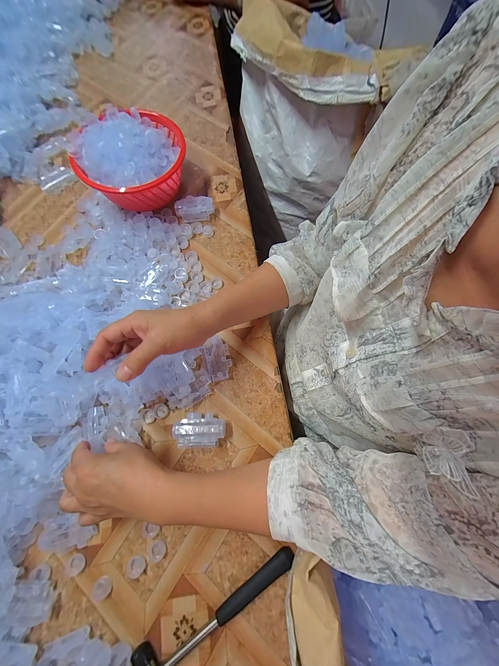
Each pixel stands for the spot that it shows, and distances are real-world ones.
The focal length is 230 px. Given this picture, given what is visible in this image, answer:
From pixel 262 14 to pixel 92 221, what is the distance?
1.639ft

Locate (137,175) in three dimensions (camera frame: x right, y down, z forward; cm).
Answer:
(-17.9, -25.2, 37.5)

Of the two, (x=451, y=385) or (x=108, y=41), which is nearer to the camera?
(x=451, y=385)

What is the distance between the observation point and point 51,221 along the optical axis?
0.459m

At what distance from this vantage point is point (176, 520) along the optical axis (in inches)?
9.32

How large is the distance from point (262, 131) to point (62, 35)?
52.0 cm

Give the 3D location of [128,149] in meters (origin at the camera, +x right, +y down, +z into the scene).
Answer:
(-0.191, -0.289, 0.369)

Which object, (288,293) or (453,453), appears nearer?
(453,453)

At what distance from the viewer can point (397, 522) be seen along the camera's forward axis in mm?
183

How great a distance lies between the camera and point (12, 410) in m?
0.305

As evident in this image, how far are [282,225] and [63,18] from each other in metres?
0.713

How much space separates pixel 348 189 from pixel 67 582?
57.0 cm

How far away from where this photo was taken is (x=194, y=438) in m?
0.314

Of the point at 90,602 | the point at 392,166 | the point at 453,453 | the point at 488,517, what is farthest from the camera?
the point at 90,602

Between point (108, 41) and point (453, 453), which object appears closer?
point (453, 453)

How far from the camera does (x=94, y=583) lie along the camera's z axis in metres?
0.295

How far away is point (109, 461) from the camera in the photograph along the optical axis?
0.251 metres

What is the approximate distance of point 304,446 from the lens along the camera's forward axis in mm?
256

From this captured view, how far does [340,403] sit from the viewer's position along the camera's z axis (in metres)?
0.292

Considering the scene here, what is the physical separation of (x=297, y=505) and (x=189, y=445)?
15.6cm

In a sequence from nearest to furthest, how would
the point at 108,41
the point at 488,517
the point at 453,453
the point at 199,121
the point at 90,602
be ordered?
the point at 488,517 → the point at 453,453 → the point at 90,602 → the point at 199,121 → the point at 108,41

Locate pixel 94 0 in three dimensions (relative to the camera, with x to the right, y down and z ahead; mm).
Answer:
(-400, -856, 601)

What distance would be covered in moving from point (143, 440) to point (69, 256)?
363mm
